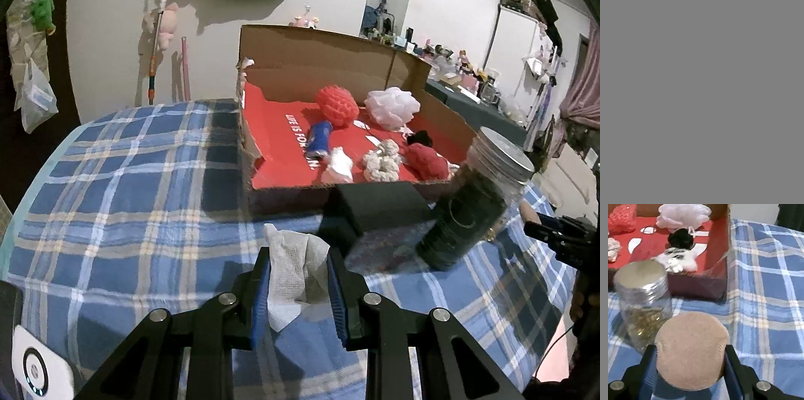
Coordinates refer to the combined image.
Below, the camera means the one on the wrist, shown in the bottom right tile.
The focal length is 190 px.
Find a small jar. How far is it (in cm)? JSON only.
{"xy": [644, 304], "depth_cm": 13.3}
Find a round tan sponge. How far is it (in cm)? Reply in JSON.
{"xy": [692, 354], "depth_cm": 11.0}
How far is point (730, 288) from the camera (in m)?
0.232
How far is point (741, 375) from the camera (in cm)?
8.5
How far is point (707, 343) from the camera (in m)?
0.114
